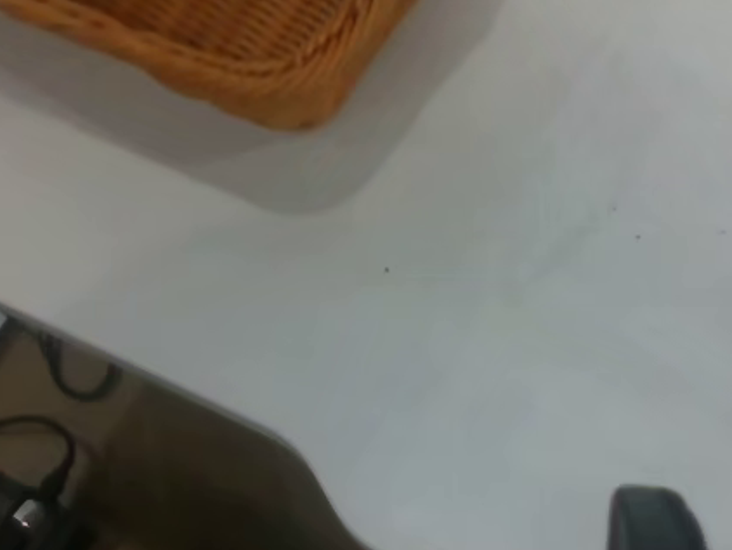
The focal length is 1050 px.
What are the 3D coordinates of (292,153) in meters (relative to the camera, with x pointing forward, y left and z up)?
(0.471, 0.033, 0.054)

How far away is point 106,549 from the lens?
113.4 cm

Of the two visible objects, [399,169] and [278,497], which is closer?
[399,169]

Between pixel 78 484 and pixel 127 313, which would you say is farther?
pixel 78 484

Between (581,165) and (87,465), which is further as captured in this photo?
(87,465)

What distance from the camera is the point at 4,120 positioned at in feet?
1.597

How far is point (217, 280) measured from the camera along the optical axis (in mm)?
447

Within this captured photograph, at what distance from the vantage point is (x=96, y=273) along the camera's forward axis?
0.452 m

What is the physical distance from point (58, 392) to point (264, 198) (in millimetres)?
828

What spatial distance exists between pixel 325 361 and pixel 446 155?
10.9 centimetres

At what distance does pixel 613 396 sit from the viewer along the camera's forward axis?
41.6 centimetres

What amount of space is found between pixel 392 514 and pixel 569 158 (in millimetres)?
174

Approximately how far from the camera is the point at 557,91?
477 millimetres

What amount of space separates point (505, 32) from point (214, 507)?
0.777 meters

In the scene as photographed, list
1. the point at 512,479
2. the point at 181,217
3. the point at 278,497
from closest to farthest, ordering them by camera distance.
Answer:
the point at 512,479 < the point at 181,217 < the point at 278,497

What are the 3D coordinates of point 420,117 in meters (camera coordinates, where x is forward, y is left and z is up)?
(0.475, -0.025, 0.071)

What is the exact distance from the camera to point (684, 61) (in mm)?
480

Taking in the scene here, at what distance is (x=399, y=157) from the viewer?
18.40 inches

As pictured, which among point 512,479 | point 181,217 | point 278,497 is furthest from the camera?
point 278,497

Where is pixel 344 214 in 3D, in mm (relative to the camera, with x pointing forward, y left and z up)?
(457, 9, 26)

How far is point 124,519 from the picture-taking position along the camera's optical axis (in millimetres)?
1145

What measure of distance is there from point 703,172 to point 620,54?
7.0 cm

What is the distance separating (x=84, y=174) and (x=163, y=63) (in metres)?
0.104
